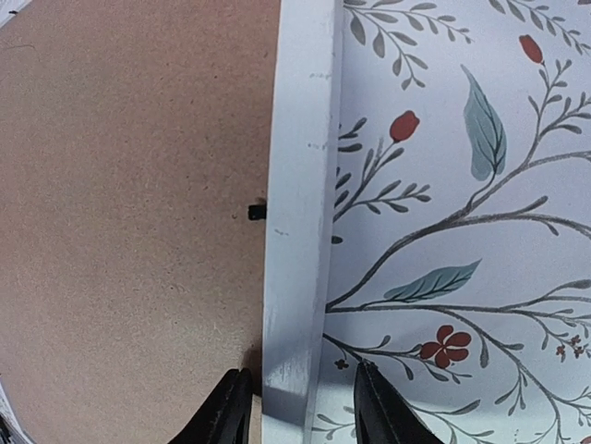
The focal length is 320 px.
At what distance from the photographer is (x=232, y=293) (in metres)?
0.101

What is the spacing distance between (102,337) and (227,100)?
4.76 inches

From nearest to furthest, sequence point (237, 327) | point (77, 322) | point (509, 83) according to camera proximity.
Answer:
1. point (509, 83)
2. point (237, 327)
3. point (77, 322)

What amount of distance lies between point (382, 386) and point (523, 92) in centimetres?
9.4

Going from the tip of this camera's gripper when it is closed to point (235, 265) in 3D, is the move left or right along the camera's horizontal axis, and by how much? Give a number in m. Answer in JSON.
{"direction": "left", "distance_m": 0.021}

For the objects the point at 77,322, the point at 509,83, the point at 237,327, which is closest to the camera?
the point at 509,83

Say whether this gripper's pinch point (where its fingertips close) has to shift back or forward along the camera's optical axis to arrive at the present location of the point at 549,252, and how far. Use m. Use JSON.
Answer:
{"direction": "back", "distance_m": 0.020}

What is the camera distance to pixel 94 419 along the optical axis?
138mm

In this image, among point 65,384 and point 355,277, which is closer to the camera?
point 355,277

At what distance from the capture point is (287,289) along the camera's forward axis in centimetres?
8.7

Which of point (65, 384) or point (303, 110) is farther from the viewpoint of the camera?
point (65, 384)

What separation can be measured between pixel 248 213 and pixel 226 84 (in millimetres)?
43

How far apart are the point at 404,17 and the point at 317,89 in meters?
0.037

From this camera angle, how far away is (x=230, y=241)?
0.325 ft

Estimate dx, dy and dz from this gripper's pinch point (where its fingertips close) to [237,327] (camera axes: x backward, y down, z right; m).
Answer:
(-0.009, -0.016, -0.022)

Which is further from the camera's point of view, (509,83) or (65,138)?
(65,138)

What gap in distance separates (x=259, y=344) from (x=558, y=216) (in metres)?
0.104

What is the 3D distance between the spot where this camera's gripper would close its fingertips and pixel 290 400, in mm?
9

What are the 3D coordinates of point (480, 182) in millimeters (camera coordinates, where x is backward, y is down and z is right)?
(-78, -11, 51)

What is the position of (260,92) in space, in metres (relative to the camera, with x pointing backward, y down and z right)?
(-0.091, -0.039, -0.011)

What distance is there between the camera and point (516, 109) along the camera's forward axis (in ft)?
0.236

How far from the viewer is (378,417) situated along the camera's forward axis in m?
0.064

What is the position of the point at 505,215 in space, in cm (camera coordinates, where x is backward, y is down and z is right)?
(-7.7, -0.1, 6.0)

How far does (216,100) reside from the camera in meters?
0.096

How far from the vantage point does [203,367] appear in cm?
10.8

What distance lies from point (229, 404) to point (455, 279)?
0.072 meters

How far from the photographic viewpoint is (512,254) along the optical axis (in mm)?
77
